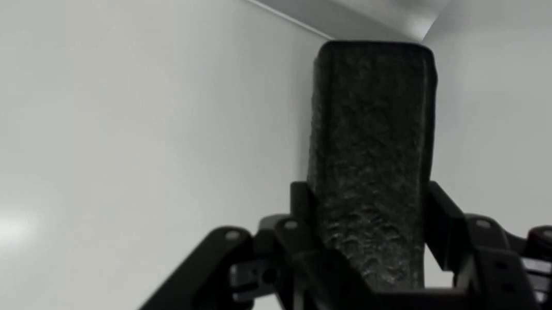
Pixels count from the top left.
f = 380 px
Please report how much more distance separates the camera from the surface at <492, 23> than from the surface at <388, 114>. 102 mm
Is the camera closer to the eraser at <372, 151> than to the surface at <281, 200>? Yep
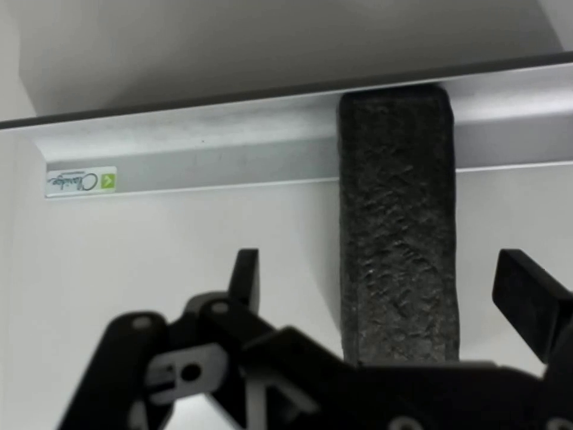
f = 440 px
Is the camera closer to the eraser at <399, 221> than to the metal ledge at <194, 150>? Yep
